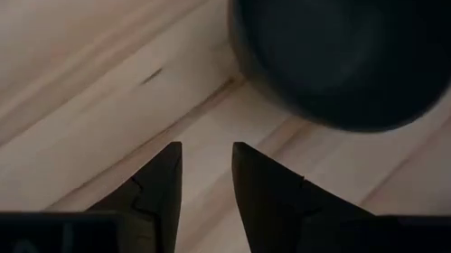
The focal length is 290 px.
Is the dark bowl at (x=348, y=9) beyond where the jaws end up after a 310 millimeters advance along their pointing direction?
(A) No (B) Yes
A
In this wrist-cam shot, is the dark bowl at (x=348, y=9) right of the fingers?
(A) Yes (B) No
A
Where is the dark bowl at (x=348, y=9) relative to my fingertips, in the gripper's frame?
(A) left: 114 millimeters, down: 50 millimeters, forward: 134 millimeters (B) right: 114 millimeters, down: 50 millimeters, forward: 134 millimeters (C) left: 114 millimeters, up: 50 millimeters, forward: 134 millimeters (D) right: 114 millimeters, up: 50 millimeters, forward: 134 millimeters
D
